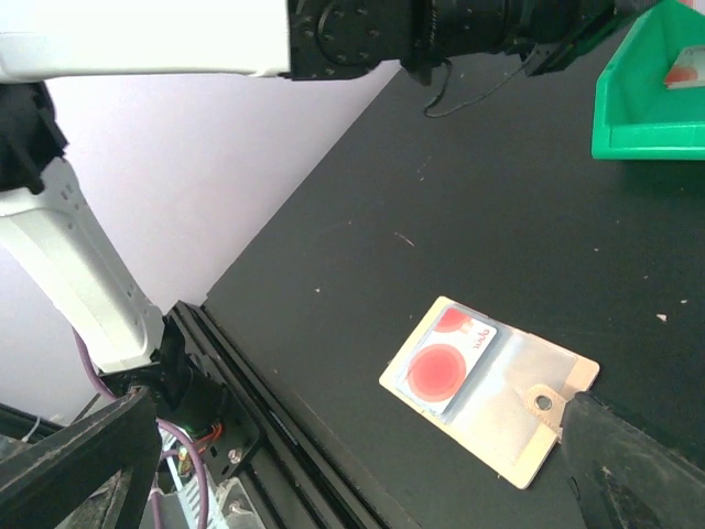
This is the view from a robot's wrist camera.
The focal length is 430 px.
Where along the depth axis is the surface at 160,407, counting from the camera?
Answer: 44.2 centimetres
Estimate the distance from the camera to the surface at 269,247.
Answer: 70.3 centimetres
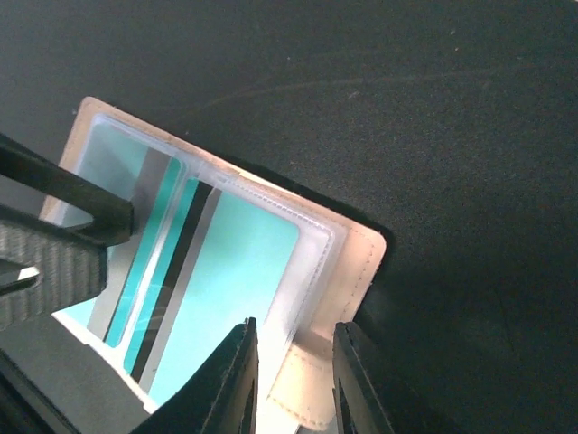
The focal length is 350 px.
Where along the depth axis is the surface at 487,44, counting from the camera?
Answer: 10.5 centimetres
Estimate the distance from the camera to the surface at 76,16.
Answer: 18.7 centimetres
